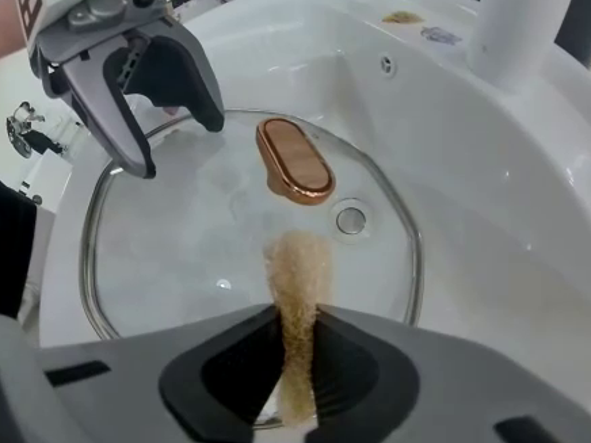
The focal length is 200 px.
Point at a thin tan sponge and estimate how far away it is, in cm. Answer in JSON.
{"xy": [297, 297], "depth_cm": 9.1}
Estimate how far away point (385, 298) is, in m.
0.208
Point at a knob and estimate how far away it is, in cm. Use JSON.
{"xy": [294, 160], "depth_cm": 12.5}
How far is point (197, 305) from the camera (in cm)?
24.4
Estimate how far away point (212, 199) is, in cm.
28.8
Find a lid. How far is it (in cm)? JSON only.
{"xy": [210, 226], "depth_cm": 28.2}
